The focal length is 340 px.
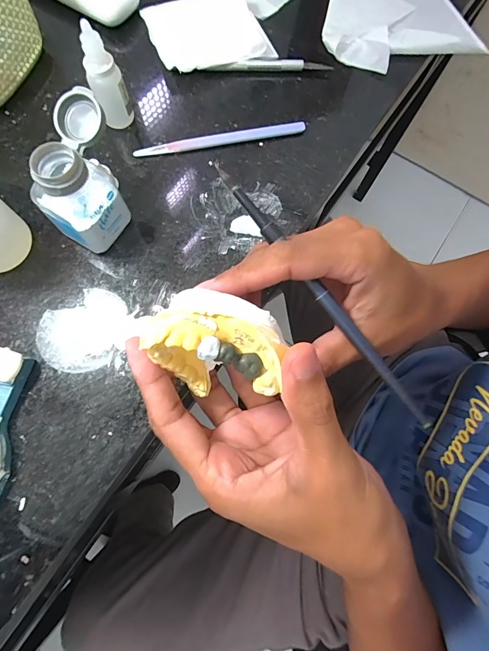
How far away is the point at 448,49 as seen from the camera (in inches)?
12.87

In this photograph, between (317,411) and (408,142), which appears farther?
(408,142)

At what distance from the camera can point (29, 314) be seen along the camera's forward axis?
0.771 ft

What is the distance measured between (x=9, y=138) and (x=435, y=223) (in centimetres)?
123.5

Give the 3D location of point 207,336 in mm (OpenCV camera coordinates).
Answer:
(-15, 4, 138)

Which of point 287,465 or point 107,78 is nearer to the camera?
point 287,465

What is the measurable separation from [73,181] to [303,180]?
0.553ft

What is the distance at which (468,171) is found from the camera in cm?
115.1

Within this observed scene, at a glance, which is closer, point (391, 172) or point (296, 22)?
point (296, 22)

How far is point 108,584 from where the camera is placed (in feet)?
1.40

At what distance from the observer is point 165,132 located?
0.906 feet

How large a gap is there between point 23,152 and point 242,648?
588 mm

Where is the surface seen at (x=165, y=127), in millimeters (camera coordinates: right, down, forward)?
(-66, -166, 277)

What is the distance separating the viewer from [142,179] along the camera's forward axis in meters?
0.26

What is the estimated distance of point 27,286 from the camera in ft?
0.79

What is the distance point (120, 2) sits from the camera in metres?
0.29

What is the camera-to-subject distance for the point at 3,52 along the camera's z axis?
24.9 cm

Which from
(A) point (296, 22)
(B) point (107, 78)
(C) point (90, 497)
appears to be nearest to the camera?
(C) point (90, 497)

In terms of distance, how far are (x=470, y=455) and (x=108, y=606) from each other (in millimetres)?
436

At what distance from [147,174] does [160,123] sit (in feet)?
0.16

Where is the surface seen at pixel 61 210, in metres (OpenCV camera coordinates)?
(-0.118, -0.074, 0.215)

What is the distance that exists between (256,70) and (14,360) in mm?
303

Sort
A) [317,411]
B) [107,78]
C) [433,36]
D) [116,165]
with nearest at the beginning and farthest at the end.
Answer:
1. [317,411]
2. [107,78]
3. [116,165]
4. [433,36]
